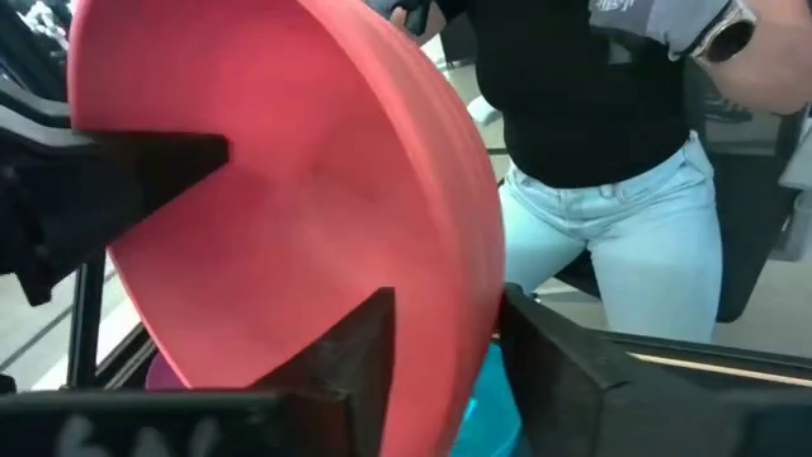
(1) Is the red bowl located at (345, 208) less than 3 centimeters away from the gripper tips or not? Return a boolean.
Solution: False
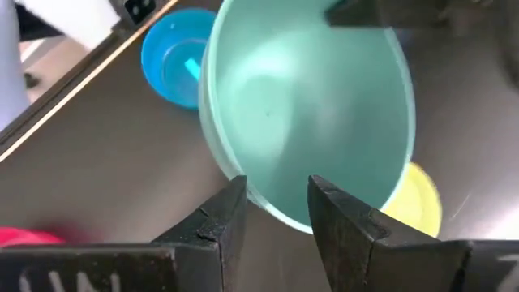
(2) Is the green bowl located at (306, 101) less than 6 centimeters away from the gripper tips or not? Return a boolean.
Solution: False
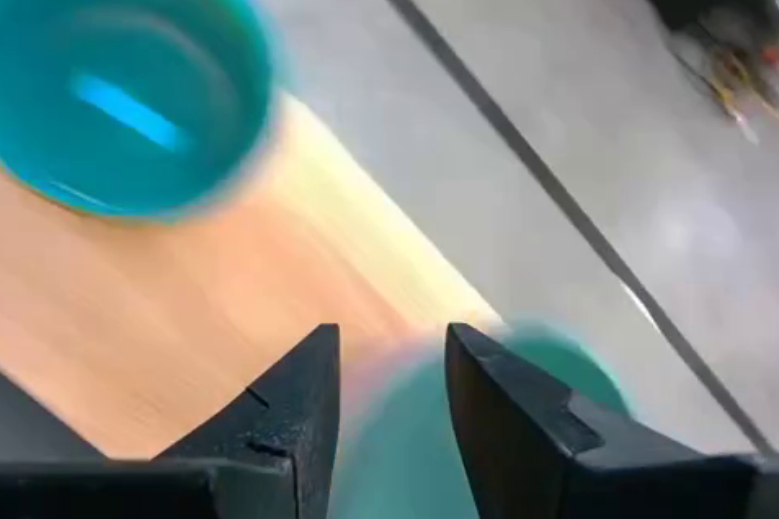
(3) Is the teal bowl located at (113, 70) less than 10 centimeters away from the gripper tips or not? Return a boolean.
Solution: False
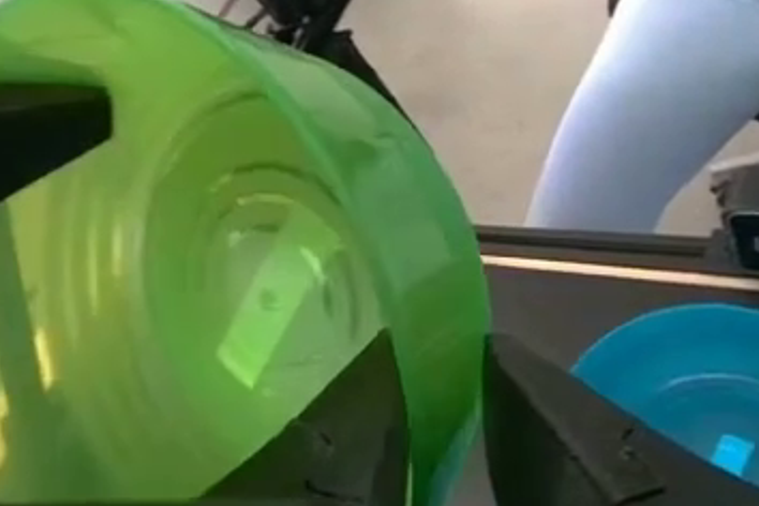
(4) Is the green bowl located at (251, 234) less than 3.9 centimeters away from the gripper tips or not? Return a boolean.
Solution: False
